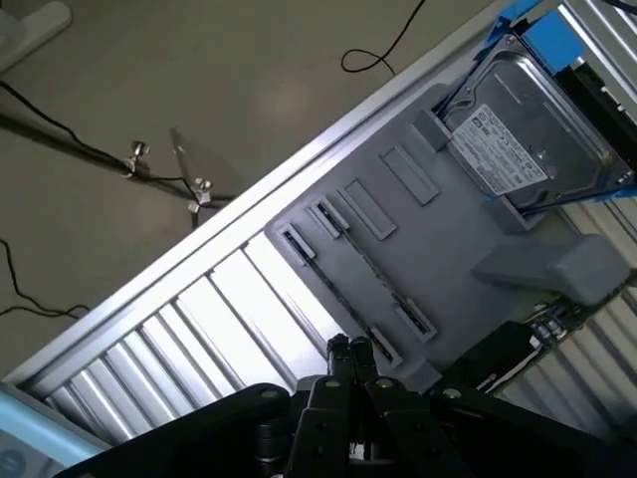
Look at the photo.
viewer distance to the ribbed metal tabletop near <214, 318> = 34.6 cm
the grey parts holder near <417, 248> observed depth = 33.3 cm
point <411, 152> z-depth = 33.7 cm
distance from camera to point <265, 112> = 118.8 cm
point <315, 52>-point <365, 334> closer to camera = point <365, 334>
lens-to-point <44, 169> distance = 120.5 cm
